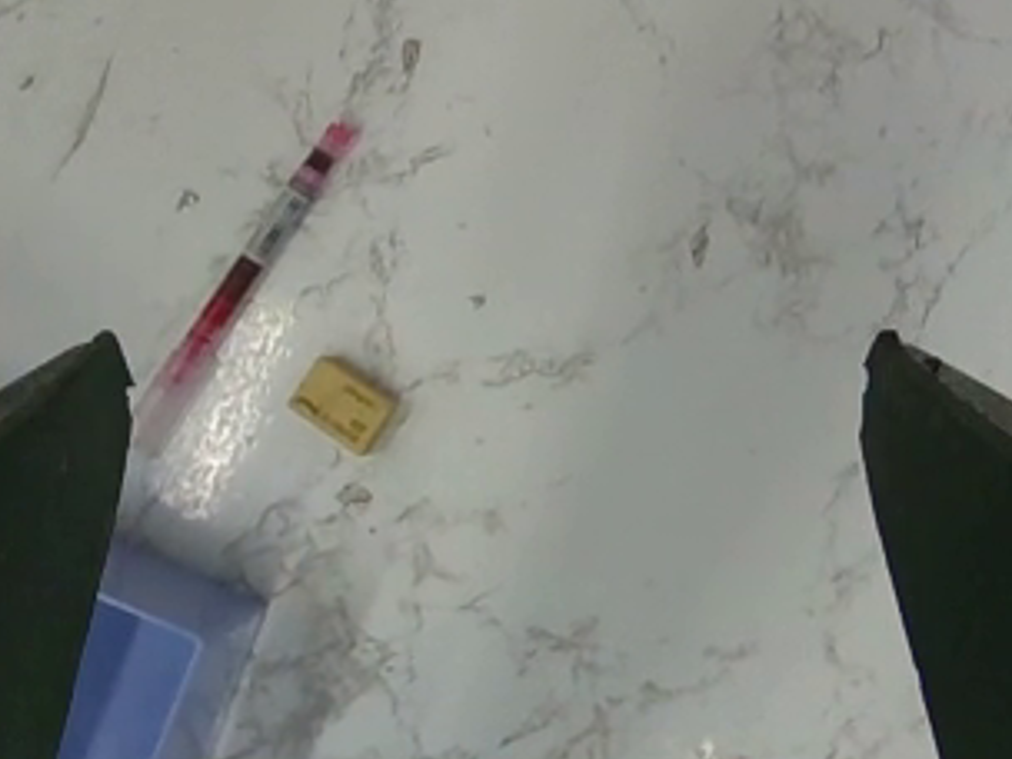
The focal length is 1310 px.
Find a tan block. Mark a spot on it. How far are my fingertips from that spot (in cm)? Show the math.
Where the fingertips would meet: pixel (489, 381), depth ~ 14.9 cm
Tan block: pixel (341, 401), depth ~ 45.8 cm
Ahead = object depth - fingertip depth = 45.8 - 14.9 = 30.9 cm
Right of the fingertips ~ -5.6 cm
Down from the fingertips ~ 5.0 cm
Distance = sqrt(ahead**2 + right**2 + down**2) = sqrt(30.9**2 + (-5.6)**2 + 5.0**2) = 31.8 cm
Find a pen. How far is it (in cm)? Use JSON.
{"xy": [251, 271], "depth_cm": 48.0}
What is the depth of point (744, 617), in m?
0.436
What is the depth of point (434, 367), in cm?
46.7
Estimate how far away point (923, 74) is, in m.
0.458
